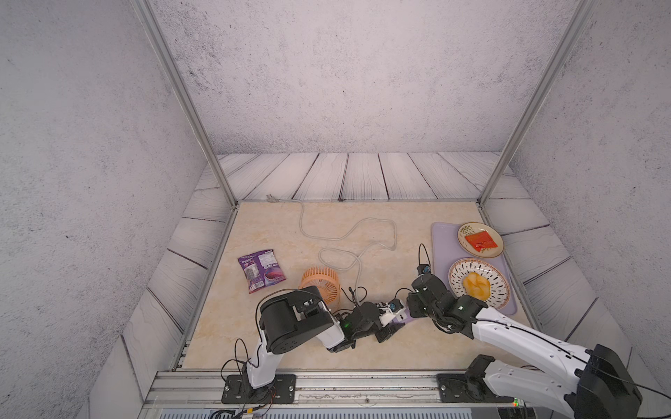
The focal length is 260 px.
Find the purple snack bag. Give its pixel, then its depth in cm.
(262, 269), 97.1 cm
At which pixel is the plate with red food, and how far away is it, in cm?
(480, 240), 105.9 cm
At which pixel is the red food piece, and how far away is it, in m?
(481, 240), 1.059 m
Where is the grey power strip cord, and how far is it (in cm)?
(332, 256), 104.5 cm
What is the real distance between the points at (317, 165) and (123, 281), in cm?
74.9
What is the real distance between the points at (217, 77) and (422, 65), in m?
0.66
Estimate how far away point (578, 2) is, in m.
0.71
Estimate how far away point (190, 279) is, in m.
0.93
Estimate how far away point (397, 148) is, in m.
1.06
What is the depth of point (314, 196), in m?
1.26
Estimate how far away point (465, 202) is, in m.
1.25
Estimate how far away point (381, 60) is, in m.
0.82
